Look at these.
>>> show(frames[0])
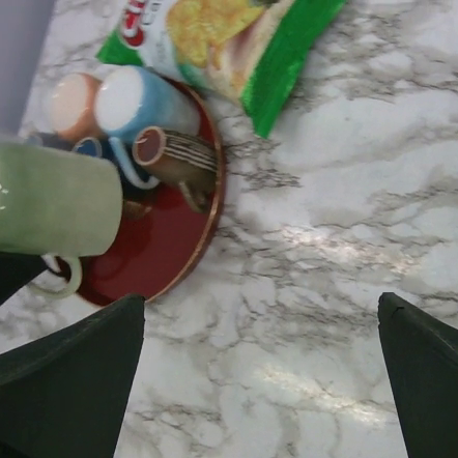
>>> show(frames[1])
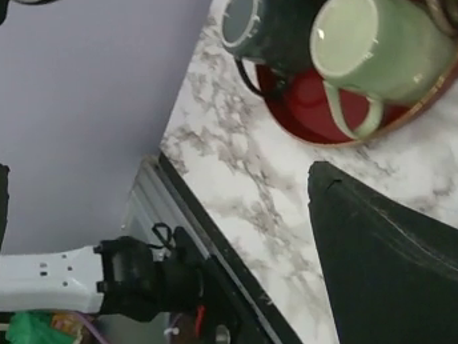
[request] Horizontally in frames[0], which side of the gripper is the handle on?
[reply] left
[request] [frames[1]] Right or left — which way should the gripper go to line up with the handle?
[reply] right
